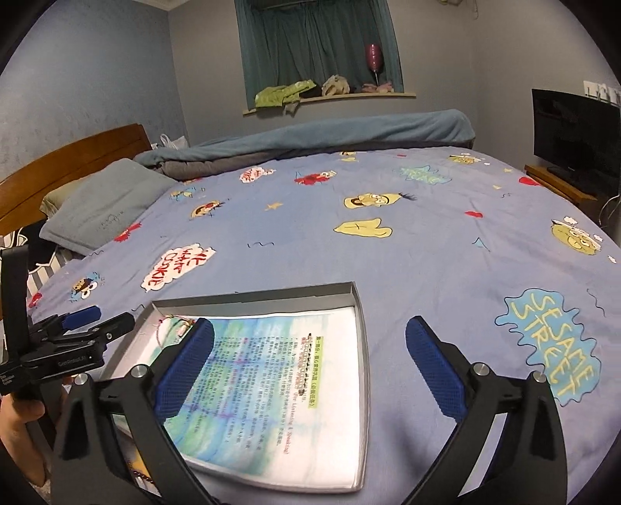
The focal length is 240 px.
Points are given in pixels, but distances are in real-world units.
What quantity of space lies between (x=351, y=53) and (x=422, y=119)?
6.286 feet

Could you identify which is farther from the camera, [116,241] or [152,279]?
[116,241]

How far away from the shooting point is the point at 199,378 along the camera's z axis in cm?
21.1

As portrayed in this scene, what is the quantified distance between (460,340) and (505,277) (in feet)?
0.411

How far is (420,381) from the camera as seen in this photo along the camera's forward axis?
0.545 ft

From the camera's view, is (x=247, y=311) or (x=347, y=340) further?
(x=247, y=311)

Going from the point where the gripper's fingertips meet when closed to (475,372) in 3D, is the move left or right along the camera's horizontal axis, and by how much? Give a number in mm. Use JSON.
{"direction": "right", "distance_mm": 56}

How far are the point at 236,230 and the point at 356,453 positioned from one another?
1.535 ft

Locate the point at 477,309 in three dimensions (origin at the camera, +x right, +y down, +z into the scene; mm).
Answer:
(186, 59, 207)

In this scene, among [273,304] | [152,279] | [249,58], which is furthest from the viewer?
[249,58]

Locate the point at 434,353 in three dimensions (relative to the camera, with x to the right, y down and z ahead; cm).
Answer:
(5.0, 3.9, 7.8)

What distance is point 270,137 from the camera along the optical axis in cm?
103.9

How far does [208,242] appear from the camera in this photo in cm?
48.2

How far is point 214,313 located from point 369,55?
2.789 meters

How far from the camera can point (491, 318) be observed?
191 mm

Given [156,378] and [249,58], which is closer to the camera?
[156,378]

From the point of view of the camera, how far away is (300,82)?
173.7 centimetres

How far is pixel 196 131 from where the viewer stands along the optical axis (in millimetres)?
2026

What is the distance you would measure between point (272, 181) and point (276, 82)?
208.3 centimetres

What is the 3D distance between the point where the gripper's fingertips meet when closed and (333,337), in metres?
0.110

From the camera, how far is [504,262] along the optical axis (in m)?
0.248

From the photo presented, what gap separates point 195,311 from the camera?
289 millimetres

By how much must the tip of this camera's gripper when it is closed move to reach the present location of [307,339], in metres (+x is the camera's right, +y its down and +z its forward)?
(0.000, 0.048, 0.102)

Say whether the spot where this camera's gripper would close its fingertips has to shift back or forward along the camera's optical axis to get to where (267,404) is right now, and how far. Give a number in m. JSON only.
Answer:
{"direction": "forward", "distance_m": 0.048}

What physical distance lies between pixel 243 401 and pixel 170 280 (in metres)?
0.289

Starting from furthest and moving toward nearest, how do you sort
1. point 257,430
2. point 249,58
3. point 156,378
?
point 249,58 > point 257,430 > point 156,378

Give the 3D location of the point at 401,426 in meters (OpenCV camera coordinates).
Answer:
(0.072, 0.130, 0.136)
